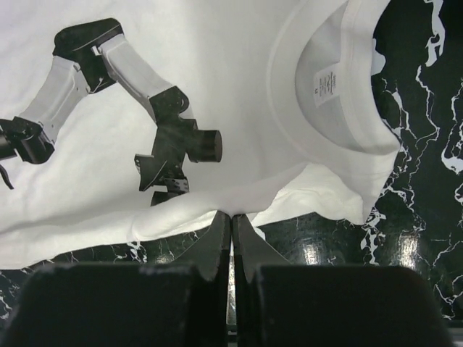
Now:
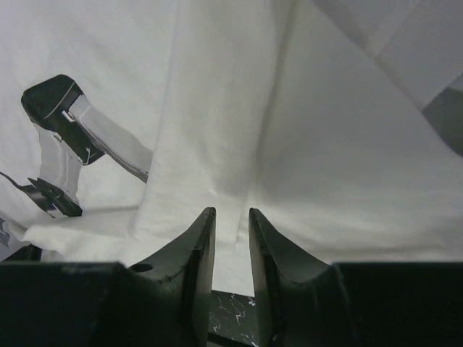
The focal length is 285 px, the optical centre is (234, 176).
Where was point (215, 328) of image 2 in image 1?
hidden
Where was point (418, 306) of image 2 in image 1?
on the gripper
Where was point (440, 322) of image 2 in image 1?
on the gripper
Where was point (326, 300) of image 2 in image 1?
on the gripper
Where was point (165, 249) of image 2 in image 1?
on the gripper
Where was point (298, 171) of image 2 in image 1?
[285, 145]
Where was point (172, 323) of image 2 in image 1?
on the gripper
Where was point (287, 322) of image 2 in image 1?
on the gripper
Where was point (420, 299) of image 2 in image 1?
on the gripper
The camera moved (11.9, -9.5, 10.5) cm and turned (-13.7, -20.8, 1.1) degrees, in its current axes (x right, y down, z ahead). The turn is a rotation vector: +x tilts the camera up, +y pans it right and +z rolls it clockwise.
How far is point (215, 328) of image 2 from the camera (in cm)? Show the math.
Match in image 1: hidden, so can't triangulate
Estimated depth: about 37.5 cm
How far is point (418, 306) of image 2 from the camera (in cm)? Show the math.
Match in image 1: it moves with the camera, so can't triangulate
Estimated depth: about 3.1 cm
